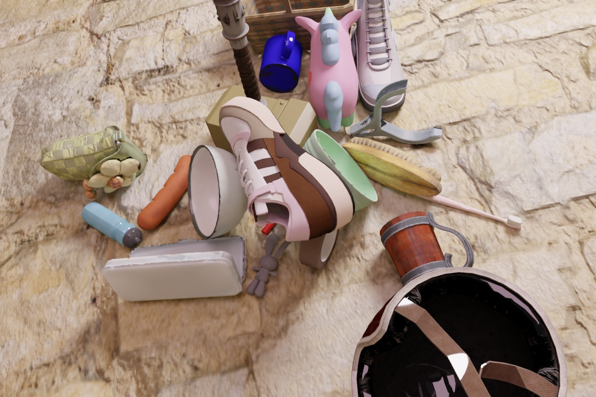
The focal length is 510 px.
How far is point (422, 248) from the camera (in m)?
0.705
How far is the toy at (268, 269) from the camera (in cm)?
81.1
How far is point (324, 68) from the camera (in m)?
0.863
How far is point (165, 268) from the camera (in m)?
0.743
